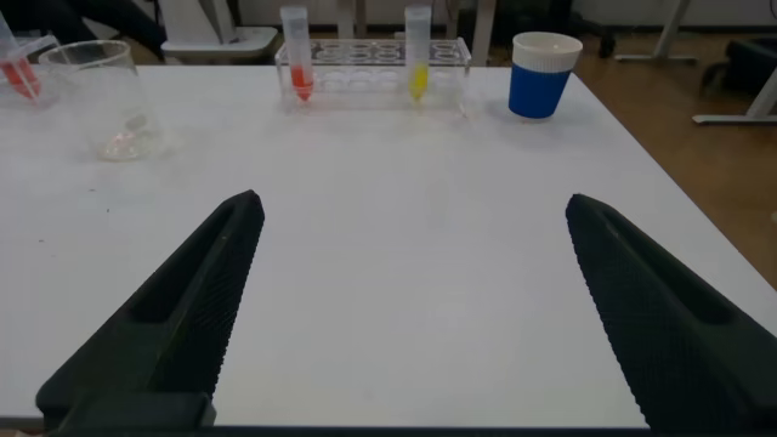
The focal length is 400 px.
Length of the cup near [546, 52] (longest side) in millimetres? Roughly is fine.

105

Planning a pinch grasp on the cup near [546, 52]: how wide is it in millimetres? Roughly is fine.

65

